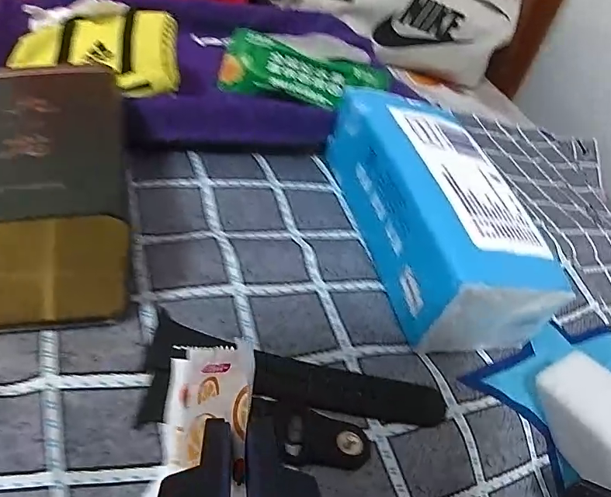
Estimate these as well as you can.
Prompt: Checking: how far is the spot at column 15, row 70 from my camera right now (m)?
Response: Roughly 0.195 meters from the viewpoint.

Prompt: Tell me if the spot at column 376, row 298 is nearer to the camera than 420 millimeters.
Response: yes

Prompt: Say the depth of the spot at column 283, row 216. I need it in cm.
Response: Roughly 26.9 centimeters.

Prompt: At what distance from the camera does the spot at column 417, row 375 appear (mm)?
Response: I'd estimate 218 millimeters.

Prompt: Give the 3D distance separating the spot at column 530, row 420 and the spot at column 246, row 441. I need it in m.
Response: approx 0.183 meters

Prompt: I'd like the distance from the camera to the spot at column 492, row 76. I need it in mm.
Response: Estimated at 768 millimeters.

